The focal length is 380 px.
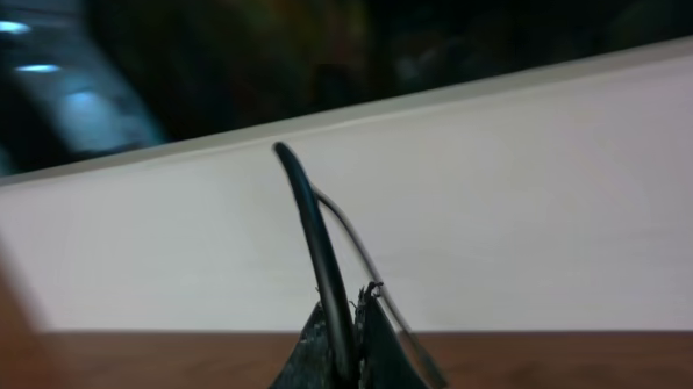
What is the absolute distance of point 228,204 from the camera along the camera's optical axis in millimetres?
638

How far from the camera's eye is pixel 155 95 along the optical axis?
2.223ft

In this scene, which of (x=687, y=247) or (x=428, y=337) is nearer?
(x=687, y=247)

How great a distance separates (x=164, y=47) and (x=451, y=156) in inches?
20.29

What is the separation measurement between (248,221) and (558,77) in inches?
19.71

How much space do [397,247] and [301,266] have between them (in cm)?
16.9

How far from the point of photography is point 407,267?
59.1cm

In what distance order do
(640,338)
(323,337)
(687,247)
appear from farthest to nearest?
(640,338), (687,247), (323,337)

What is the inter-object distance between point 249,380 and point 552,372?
1.462ft

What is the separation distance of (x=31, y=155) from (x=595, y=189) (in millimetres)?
1053

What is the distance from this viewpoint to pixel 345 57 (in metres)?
0.60

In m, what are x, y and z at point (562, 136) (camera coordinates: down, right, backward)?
(-0.074, 0.273, -0.479)

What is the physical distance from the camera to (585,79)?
0.45m

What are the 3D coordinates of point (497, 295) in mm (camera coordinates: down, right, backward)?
(152, 227, -569)

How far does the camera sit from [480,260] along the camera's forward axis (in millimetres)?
557

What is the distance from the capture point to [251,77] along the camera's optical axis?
63.3cm

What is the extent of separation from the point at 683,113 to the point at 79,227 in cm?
100.3

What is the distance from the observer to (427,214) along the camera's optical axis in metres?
0.55

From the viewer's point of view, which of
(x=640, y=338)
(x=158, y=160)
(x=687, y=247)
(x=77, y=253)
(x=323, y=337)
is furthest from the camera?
(x=77, y=253)

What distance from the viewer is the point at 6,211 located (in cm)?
80.7

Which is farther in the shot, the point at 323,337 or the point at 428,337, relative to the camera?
the point at 428,337

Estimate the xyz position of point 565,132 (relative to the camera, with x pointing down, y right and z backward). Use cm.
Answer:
(-7.8, 27.6, -47.7)

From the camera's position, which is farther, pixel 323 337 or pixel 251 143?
pixel 251 143
